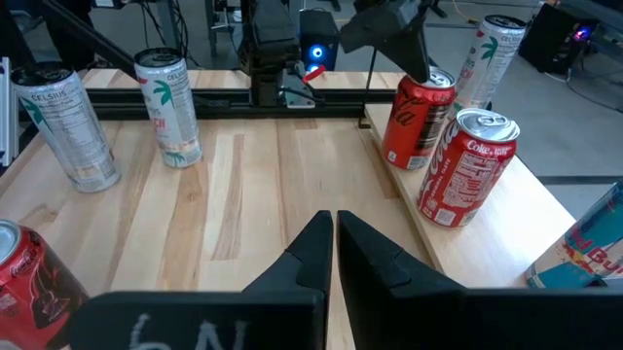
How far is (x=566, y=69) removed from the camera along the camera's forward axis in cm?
289.7

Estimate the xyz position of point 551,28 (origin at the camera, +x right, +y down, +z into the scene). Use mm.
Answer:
(2182, -1290, 2816)

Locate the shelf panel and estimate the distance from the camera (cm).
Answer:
(516, 224), 36.8 cm

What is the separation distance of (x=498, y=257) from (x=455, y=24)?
423.9 centimetres

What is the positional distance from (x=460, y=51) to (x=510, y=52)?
3.23 meters

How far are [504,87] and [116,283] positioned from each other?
10.140 feet

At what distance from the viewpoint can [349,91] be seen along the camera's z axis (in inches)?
24.33

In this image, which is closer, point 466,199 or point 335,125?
point 466,199

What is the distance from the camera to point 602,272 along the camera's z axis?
24.5cm

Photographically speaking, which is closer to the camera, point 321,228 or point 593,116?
point 321,228

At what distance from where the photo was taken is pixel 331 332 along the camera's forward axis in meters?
0.31

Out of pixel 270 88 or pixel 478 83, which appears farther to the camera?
pixel 270 88

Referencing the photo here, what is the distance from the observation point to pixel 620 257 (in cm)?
23.1

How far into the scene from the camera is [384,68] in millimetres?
2733

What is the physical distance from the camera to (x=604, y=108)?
2.49 meters

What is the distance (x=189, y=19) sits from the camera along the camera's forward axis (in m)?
2.99

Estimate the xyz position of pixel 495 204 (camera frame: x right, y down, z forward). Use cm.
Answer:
(23.1, 4.1, 38.9)

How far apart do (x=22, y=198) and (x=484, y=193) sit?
0.54m
